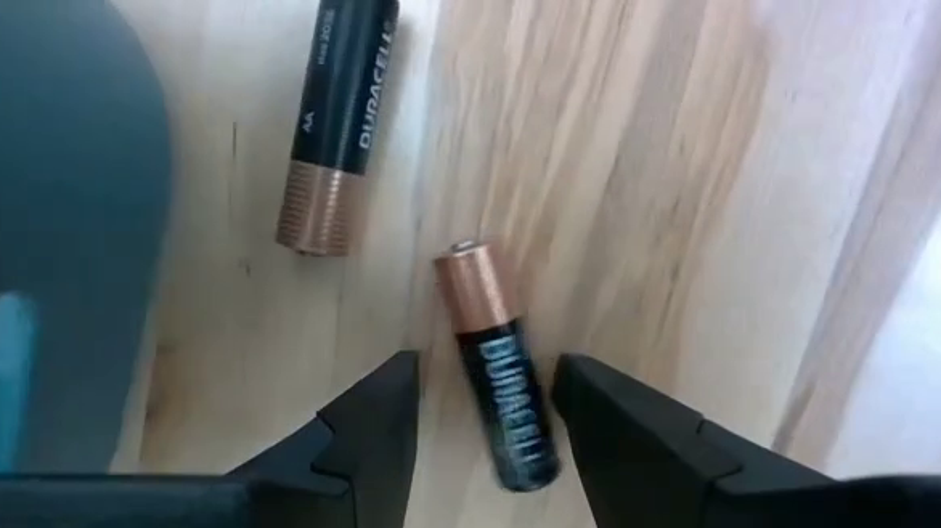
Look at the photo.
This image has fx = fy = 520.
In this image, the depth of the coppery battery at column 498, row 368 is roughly 3.9 inches.
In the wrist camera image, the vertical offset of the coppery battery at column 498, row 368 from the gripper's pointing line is 0.3 inches up.
